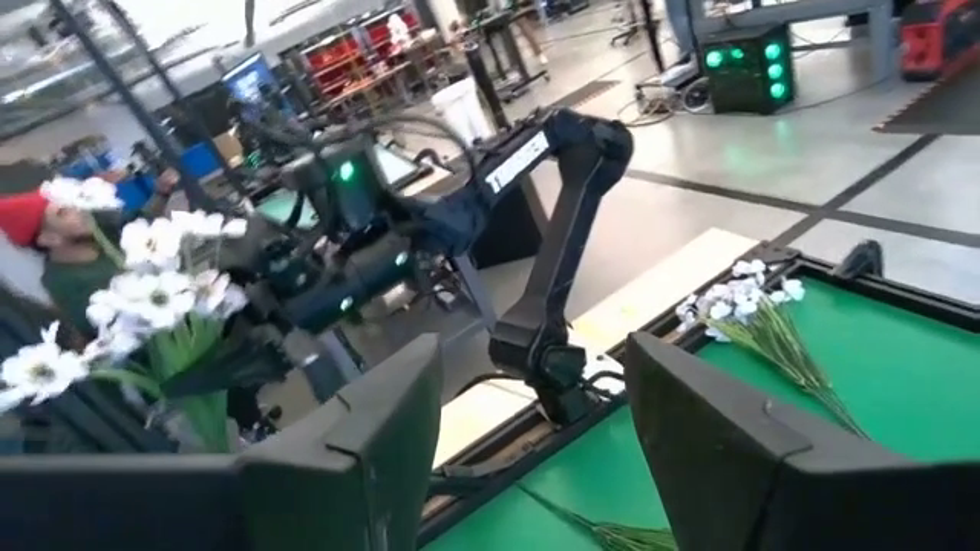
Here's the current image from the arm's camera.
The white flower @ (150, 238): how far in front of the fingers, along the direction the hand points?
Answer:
225 mm.
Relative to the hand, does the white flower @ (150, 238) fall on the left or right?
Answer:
Left.
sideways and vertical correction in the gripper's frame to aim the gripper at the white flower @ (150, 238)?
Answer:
239 mm left; 41 mm down.
